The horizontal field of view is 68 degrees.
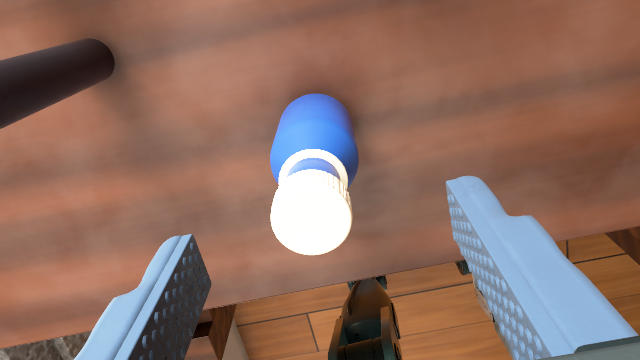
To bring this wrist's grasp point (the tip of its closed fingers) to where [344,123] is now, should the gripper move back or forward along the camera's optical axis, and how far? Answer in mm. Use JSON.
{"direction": "forward", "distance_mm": 66}

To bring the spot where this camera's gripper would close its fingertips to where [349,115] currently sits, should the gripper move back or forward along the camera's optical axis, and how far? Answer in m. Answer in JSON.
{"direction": "forward", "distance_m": 0.098}

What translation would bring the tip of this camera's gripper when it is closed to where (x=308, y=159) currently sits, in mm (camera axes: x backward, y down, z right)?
(-34, -25, -5)

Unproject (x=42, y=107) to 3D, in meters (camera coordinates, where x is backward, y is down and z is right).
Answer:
(-0.189, -0.029, -0.110)

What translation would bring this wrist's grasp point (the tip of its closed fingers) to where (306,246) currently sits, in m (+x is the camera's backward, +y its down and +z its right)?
(-0.014, 0.006, -0.006)

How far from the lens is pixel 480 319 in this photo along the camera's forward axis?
1.243 metres

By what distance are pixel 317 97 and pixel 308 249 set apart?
0.101 metres

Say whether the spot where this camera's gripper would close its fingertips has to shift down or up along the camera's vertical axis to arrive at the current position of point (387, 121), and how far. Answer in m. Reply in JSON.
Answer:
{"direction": "up", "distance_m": 0.049}

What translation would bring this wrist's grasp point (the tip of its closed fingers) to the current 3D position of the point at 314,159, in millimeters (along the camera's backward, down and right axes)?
(-34, -25, -3)

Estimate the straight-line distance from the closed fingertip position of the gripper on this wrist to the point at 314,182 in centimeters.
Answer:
1.8

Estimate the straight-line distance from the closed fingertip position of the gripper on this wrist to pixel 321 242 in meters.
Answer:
0.014

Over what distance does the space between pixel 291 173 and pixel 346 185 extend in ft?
0.080

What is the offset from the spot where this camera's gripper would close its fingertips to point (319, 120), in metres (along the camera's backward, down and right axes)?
(-0.054, -0.043, -0.001)

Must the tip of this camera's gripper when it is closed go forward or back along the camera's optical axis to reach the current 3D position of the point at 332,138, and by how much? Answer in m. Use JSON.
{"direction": "forward", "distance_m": 0.049}

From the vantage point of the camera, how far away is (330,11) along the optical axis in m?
0.238

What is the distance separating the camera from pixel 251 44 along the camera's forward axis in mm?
244

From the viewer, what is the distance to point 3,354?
0.474 m

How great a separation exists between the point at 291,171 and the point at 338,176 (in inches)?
0.72

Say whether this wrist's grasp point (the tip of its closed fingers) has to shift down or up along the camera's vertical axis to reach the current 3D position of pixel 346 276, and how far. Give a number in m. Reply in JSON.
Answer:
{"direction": "down", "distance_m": 0.043}

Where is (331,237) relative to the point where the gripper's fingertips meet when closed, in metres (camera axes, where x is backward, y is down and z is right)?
(-0.013, 0.003, 0.003)
